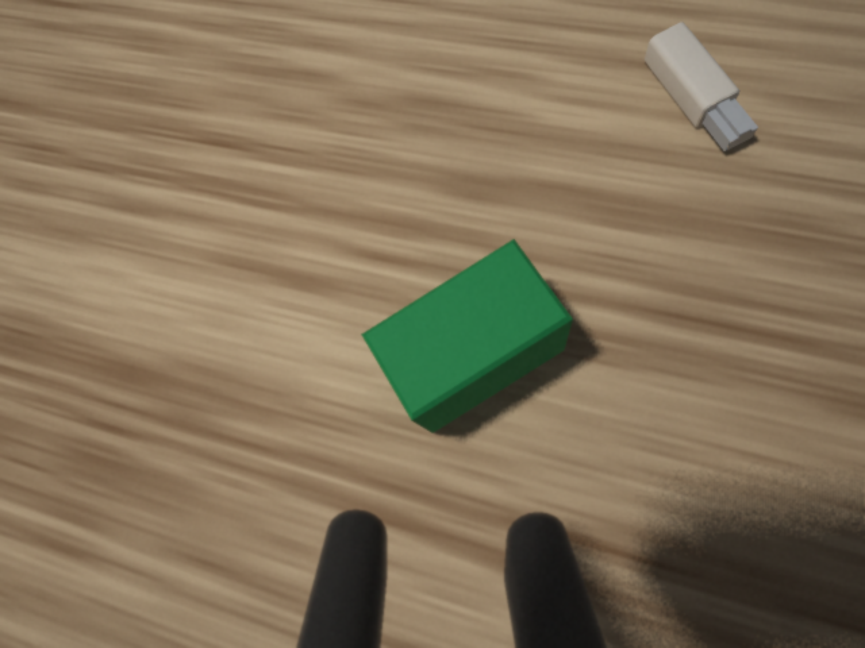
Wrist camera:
How far apart are the fingertips and the plug at <699, 85> (inches)? No need to be exact. Return JSON.
Answer:
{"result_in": 8}
up/down in my cam frame to face point <415, 564>
Return JSON.
Answer:
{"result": "down"}
How far above or below the gripper's pointing line is point <346, 118> in the wrist camera image (inches)? No need to be exact. Return JSON. Use signs: + is down.
Answer:
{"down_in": -3}
Check whether the end effector's approach axis comes within 2 inches of point <598, 122>. Return JSON.
Answer:
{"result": false}
